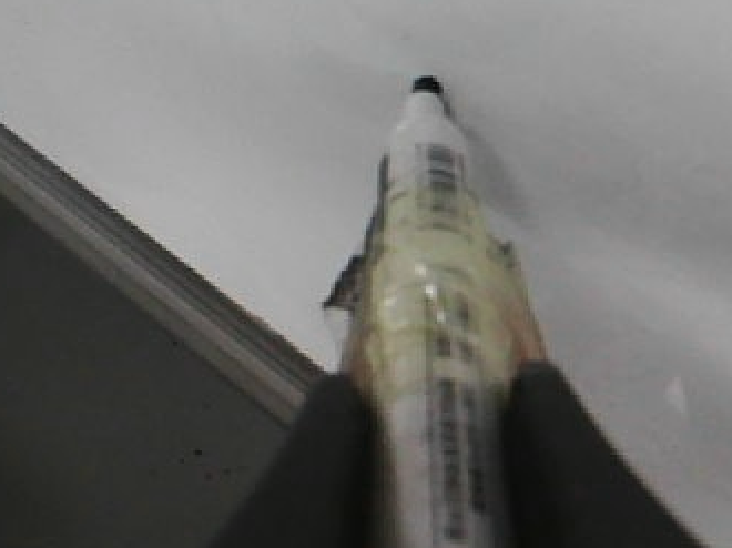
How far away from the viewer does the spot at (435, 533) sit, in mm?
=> The depth is 96 millimeters.
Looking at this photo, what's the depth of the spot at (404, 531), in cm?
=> 9.7 centimeters or so.
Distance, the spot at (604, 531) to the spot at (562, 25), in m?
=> 0.094 meters or so.
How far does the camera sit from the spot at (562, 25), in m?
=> It's roughly 0.157 meters from the lens.
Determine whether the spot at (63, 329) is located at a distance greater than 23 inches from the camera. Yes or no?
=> Yes.
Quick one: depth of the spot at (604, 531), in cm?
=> Roughly 8.3 centimeters.
